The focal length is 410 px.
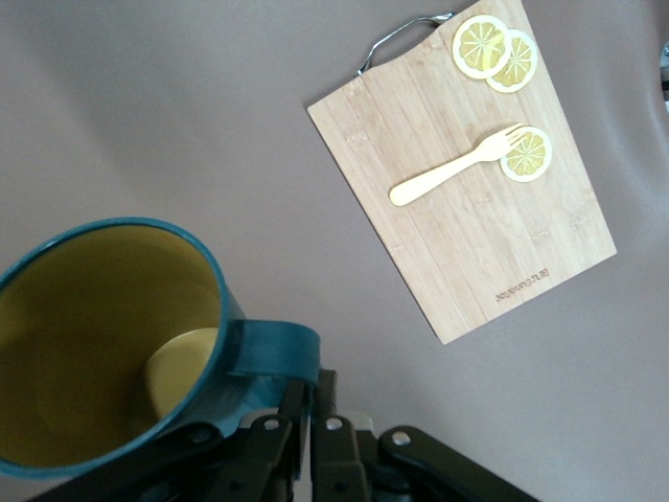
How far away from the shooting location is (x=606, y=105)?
448mm

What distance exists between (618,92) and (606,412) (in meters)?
0.433

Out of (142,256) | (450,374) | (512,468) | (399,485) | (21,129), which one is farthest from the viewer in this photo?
(512,468)

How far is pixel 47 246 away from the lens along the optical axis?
5.74 inches

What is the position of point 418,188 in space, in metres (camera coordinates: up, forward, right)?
(0.073, 0.447, 0.089)

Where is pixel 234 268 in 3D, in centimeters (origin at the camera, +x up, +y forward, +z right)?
(-1.5, 48.8, -12.4)

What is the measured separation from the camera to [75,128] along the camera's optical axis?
43.3cm

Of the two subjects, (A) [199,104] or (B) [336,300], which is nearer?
(A) [199,104]

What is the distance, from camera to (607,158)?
0.465 meters

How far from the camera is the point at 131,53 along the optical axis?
415 millimetres

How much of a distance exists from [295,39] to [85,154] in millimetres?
261

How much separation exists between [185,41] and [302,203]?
0.206 meters

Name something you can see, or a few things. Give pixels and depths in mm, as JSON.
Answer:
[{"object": "cup", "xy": [105, 345], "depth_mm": 187}]

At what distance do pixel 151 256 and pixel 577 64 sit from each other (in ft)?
1.565

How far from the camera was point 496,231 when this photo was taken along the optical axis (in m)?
0.475

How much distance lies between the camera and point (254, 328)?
0.143 meters

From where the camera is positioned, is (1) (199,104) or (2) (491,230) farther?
(2) (491,230)

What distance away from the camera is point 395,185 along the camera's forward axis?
45.2cm
